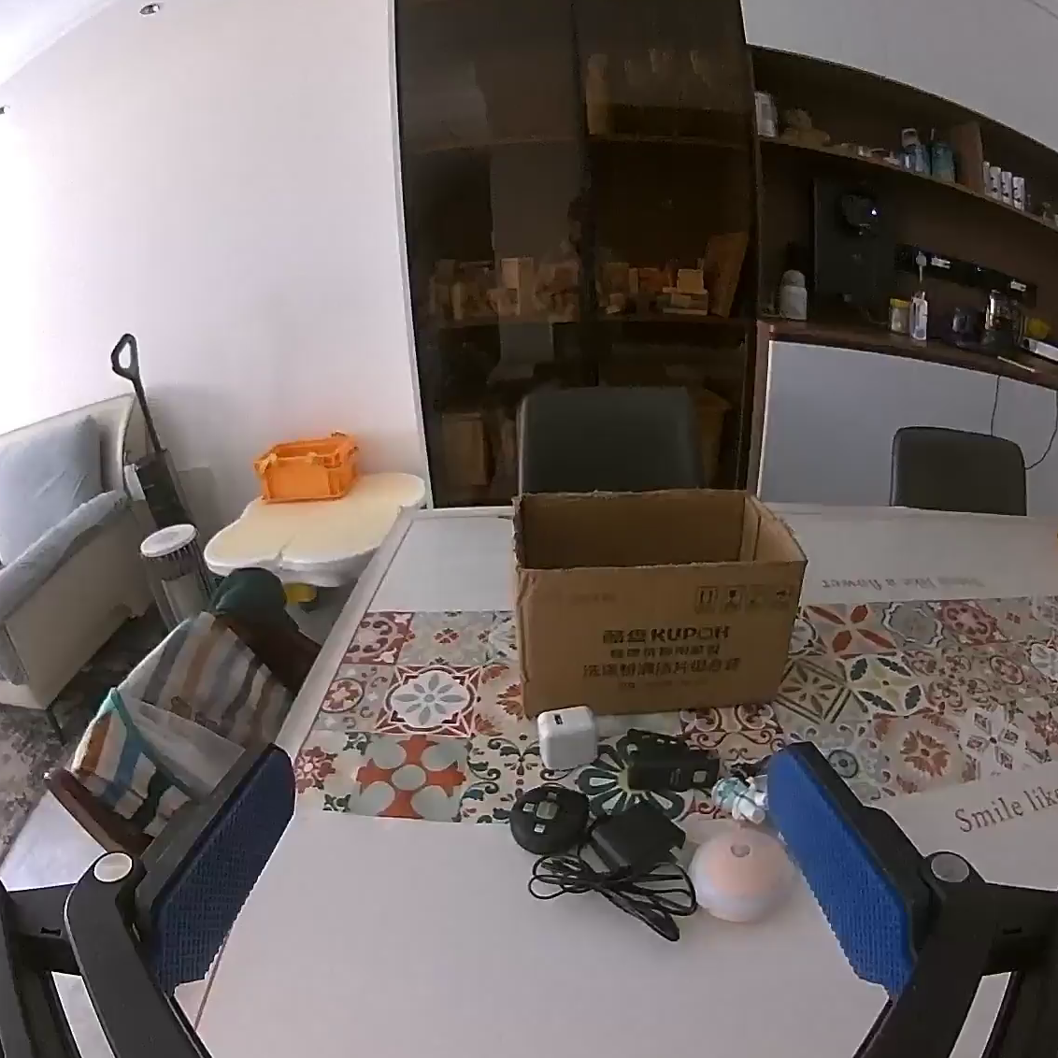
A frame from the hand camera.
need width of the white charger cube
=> 4.5 cm
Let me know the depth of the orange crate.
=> 162.0 cm
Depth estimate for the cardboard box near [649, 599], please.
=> 42.8 cm
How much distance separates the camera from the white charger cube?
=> 43.5 cm
